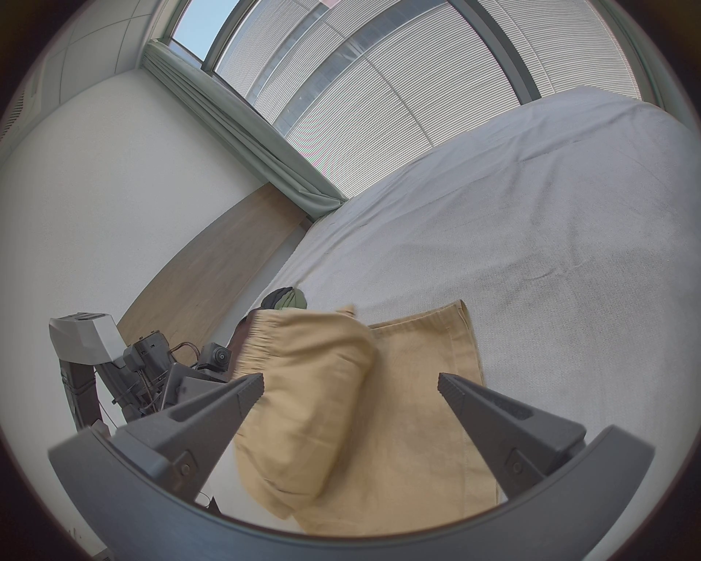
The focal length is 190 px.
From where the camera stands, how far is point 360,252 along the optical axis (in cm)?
48.1

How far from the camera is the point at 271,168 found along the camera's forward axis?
110.0 cm

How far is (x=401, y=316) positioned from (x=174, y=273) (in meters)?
1.04

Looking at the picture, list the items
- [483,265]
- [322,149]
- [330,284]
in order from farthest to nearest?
[322,149], [330,284], [483,265]

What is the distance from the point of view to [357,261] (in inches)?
18.18

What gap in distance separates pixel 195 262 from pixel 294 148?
89.5 cm

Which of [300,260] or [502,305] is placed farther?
[300,260]

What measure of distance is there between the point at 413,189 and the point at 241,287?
0.94 metres

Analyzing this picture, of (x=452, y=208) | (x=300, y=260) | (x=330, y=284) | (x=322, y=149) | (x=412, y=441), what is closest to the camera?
(x=412, y=441)

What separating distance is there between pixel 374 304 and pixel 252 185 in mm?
1343

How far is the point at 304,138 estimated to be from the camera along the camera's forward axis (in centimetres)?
103.9

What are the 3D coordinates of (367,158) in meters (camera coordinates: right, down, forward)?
(0.114, -0.776, 1.063)

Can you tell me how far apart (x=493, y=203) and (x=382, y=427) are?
36.6 centimetres

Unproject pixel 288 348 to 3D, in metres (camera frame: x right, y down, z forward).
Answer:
(-0.054, 0.060, 0.160)

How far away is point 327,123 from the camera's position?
0.95 m

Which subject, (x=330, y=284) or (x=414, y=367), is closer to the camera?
(x=414, y=367)

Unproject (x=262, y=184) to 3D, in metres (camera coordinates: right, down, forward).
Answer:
(-0.637, -0.712, 1.225)

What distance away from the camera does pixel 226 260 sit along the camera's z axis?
924 millimetres

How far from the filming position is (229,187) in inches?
41.32

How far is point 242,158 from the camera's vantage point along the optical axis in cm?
110.6

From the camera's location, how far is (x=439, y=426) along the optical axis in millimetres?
130

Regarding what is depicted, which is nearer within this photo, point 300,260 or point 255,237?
point 300,260

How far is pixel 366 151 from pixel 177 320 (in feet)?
4.52
